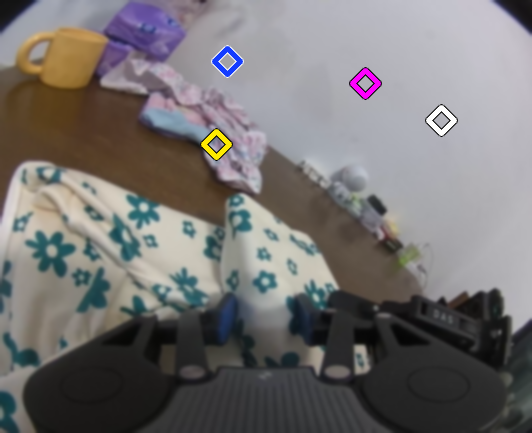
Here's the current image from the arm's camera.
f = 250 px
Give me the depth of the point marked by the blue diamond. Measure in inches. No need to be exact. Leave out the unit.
19
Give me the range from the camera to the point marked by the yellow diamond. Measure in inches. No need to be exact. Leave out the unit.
14
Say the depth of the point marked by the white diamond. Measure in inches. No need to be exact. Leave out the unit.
24
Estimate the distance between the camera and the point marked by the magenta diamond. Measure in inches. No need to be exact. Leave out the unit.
22
